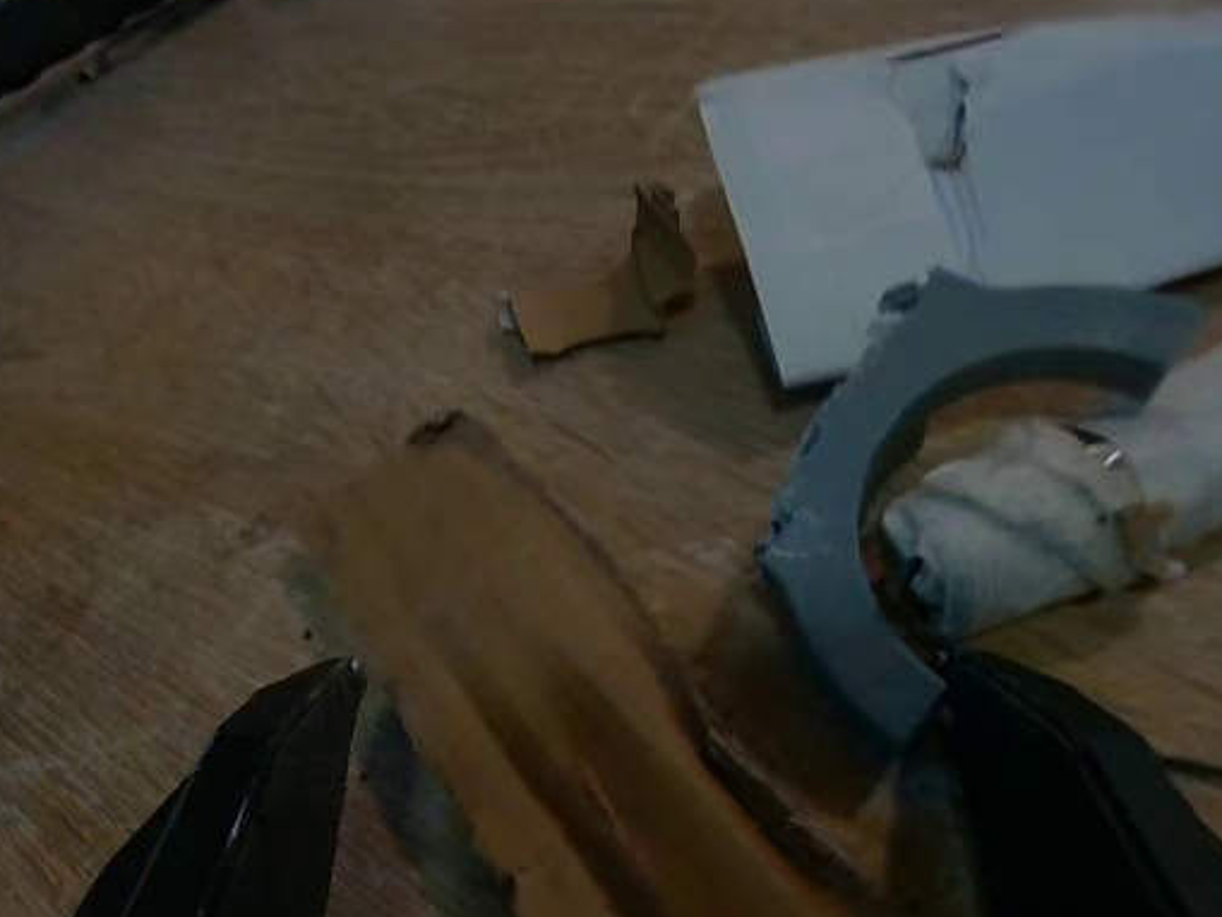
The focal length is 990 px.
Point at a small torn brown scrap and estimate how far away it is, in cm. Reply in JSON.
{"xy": [630, 301], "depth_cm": 15.8}
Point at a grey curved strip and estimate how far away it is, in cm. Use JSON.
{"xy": [971, 337], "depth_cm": 11.2}
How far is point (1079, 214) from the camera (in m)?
0.13
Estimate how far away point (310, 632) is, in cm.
13.6
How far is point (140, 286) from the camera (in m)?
0.22
